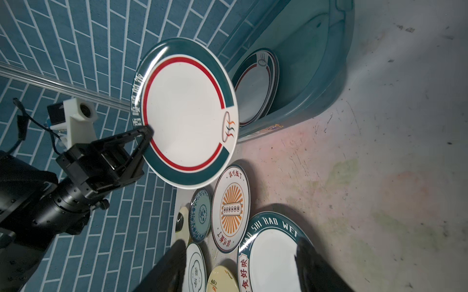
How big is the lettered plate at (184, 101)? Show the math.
Real size ~ 18.0 cm
Opposite edges: (159, 43), (211, 182)
Apparent size = sqrt((211 - 159)**2 + (182 - 43)**2) = 148 px
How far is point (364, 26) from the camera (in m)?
0.23
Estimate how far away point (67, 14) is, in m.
0.43
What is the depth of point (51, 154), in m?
0.62
